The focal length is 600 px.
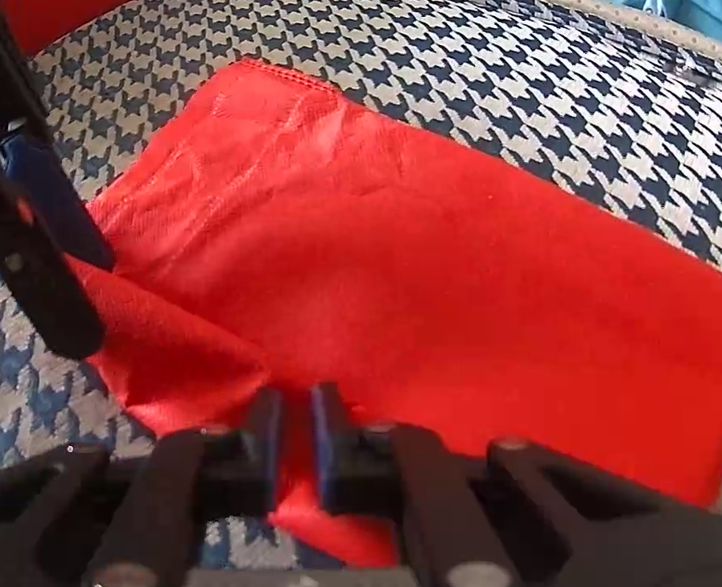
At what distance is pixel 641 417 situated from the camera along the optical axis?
139mm

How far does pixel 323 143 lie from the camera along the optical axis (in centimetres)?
21.2

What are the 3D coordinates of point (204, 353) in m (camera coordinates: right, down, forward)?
(-0.044, 0.017, 0.164)

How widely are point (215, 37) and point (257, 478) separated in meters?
0.31

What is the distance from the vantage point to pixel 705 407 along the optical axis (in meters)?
0.14

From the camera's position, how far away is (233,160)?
21.9 centimetres

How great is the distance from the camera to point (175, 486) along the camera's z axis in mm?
77

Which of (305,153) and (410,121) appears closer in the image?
(305,153)

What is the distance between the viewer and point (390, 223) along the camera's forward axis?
0.19m

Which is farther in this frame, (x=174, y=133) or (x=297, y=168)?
(x=174, y=133)

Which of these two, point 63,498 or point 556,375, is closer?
point 63,498

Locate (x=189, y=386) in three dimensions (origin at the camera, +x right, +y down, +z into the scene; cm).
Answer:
(-4.8, 2.7, 16.4)

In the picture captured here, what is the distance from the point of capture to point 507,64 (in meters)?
0.30

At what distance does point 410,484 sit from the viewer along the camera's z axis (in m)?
0.08

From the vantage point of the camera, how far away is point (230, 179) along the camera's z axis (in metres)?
0.21

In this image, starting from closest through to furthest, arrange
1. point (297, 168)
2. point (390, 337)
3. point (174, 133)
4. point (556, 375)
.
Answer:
point (556, 375) < point (390, 337) < point (297, 168) < point (174, 133)

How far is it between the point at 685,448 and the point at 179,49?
1.084 ft

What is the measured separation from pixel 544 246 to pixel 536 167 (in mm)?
81

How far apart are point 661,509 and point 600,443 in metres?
0.07

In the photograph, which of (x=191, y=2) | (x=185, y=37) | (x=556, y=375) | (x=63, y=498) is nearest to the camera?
(x=63, y=498)

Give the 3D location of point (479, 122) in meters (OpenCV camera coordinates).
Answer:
(0.056, -0.078, 0.266)

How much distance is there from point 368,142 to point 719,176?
0.17 metres
